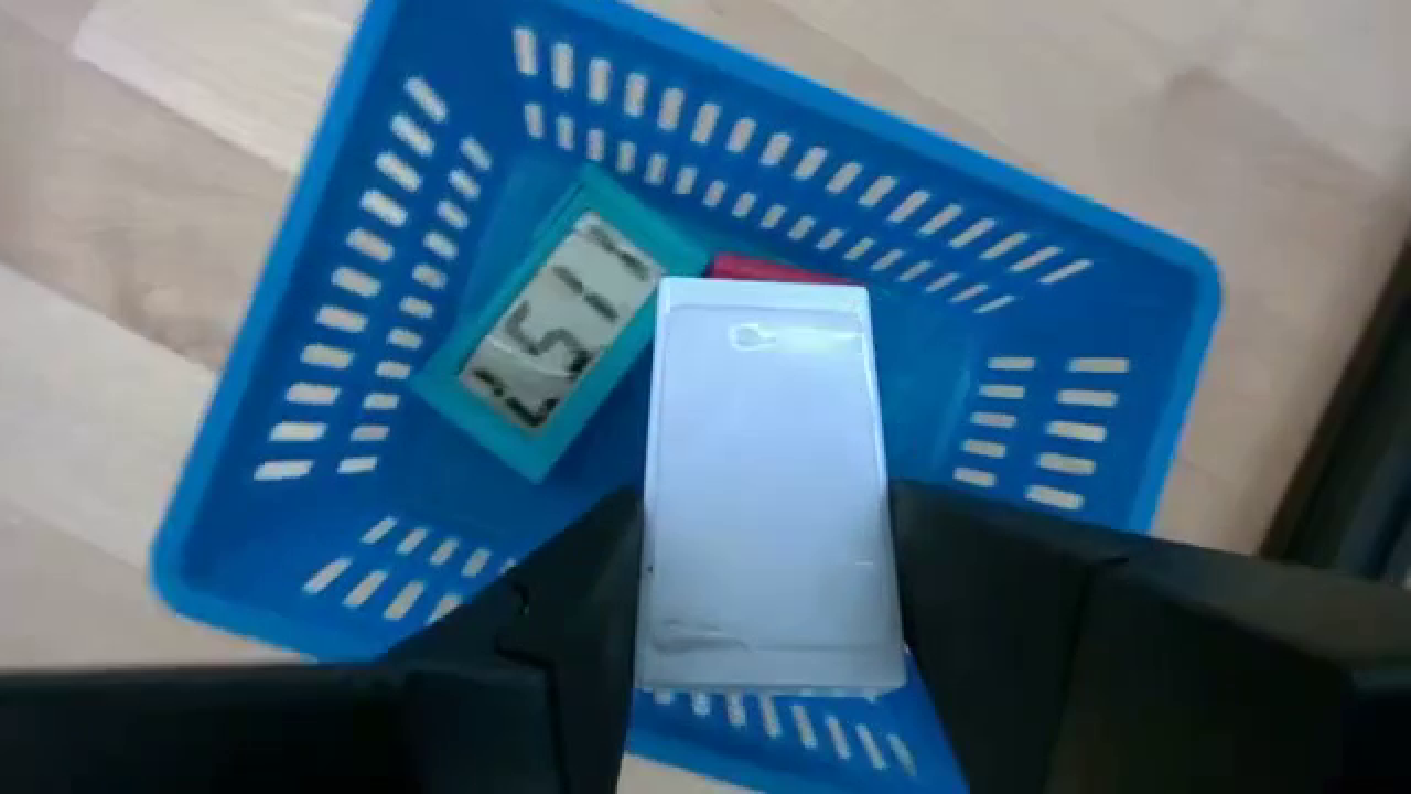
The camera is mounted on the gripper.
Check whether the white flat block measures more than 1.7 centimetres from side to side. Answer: Yes.
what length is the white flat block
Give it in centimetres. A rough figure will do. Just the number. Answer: 6
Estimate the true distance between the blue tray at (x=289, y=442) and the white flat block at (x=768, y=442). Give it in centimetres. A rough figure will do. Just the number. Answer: 8
